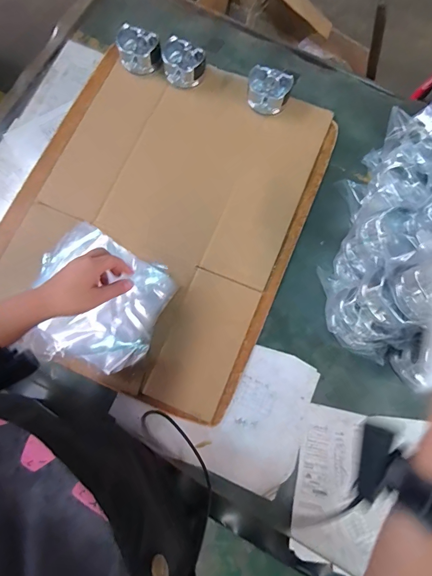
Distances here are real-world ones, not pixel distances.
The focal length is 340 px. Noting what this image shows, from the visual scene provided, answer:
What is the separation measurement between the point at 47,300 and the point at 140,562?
1.012ft

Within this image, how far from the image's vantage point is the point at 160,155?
0.67m

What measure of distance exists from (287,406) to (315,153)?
466 millimetres

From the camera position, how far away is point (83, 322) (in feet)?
1.88

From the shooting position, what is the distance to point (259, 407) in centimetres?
55.7

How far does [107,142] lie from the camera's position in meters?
0.67

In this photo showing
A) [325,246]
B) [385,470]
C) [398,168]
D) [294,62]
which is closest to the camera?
[385,470]

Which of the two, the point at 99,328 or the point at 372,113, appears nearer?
the point at 99,328

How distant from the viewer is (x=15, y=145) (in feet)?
2.21

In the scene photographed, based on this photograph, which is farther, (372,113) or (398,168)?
(372,113)

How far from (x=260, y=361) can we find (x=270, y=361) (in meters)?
0.02

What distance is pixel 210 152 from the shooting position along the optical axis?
669 mm

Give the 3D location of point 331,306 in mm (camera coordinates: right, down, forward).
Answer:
(195, 30, 574)

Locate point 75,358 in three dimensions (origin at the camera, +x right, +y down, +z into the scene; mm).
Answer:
(-230, 116, 559)

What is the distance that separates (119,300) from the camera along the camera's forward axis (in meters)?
0.58

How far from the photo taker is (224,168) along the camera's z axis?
0.66m

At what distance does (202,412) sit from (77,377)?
0.710ft

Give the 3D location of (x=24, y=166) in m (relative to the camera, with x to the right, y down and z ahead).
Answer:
(-0.369, -0.235, 0.660)

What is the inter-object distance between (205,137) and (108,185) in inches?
8.29

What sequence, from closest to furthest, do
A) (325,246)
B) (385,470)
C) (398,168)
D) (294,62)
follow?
1. (385,470)
2. (398,168)
3. (325,246)
4. (294,62)

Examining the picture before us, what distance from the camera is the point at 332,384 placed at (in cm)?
56.2

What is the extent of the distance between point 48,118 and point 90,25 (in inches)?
9.01

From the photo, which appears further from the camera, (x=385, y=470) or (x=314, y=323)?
(x=314, y=323)
